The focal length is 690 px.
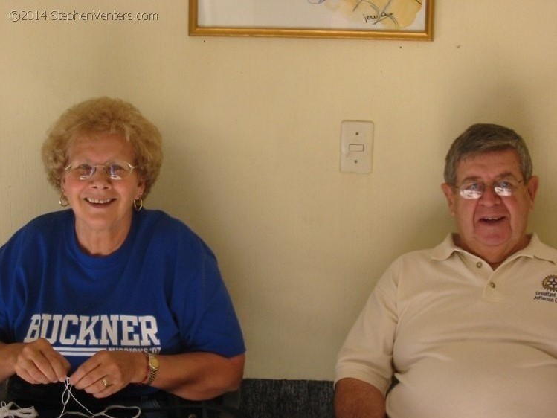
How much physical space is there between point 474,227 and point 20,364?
1.08 metres

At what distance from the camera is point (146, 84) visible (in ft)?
6.16

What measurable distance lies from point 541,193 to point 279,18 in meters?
0.84

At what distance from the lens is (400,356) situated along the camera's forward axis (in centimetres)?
171

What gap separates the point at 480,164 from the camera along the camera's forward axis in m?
1.68

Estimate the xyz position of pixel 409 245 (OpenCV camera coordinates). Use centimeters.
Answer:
(36, 10, 191)

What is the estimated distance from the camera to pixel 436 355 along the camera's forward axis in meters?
1.63

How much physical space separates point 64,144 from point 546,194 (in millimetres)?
1262

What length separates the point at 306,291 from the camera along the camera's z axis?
192 centimetres

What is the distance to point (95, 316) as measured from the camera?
5.28 ft

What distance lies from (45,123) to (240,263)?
26.1 inches

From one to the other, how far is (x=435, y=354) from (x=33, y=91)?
1264mm

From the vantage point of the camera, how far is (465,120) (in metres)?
1.86

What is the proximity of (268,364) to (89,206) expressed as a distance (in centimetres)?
70

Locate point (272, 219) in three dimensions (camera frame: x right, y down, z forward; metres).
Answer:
(-0.02, 0.03, 1.91)

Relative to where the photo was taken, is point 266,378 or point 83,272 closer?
point 83,272

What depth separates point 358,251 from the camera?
1.91m

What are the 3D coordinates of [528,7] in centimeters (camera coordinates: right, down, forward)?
(65, -52, 180)

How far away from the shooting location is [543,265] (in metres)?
1.68

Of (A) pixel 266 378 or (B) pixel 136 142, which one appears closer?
(B) pixel 136 142
